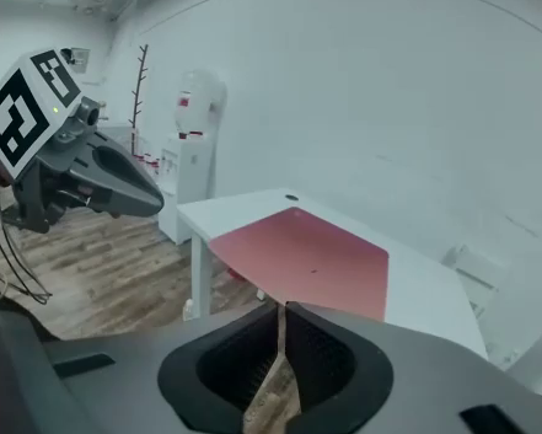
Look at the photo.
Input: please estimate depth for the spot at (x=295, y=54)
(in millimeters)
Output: 832 mm.
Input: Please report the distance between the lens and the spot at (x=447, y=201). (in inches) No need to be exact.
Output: 25 in.
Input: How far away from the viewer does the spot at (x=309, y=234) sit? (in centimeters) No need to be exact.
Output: 56 cm.
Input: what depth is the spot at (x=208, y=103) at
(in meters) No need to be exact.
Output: 1.14 m.
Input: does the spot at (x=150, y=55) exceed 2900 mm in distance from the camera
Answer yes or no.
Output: No.
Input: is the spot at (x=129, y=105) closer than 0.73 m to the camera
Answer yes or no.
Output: No.
